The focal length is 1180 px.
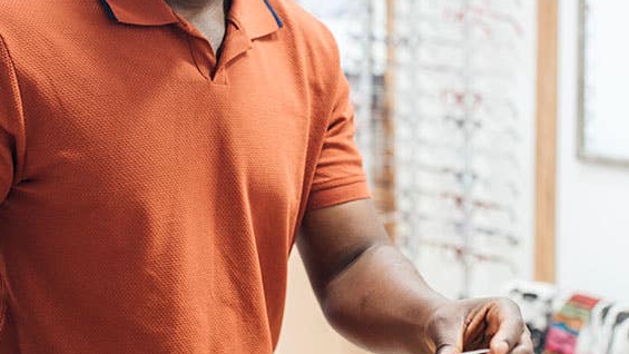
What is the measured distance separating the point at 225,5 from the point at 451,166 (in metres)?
2.06

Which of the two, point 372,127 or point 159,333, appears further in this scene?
point 372,127

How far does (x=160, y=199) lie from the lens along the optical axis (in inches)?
54.0

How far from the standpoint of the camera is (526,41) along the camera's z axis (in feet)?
11.1

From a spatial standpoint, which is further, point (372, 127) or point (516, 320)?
point (372, 127)

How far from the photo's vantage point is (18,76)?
130cm

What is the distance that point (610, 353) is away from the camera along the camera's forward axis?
278cm

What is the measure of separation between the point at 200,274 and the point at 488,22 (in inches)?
86.5

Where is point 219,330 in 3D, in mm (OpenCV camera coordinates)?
(-115, 186, 1442)

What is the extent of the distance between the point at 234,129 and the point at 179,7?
18 centimetres

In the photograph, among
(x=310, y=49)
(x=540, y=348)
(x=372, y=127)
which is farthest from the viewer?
(x=372, y=127)

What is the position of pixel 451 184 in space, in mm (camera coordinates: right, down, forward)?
(416, 21, 3613)

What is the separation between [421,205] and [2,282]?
8.10 feet

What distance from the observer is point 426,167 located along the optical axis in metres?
3.52

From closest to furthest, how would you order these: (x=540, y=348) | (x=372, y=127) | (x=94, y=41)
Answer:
(x=94, y=41) < (x=540, y=348) < (x=372, y=127)

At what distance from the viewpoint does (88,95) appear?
1.34 meters

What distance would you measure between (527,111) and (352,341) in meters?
1.86

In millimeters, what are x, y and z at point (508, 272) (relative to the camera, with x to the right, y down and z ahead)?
(578, 283, 3559)

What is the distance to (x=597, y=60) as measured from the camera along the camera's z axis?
3.15 metres

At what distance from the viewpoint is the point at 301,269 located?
335 cm

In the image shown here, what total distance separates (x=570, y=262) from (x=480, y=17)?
2.45ft

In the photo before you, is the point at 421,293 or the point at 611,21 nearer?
the point at 421,293

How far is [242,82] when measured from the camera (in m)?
1.49
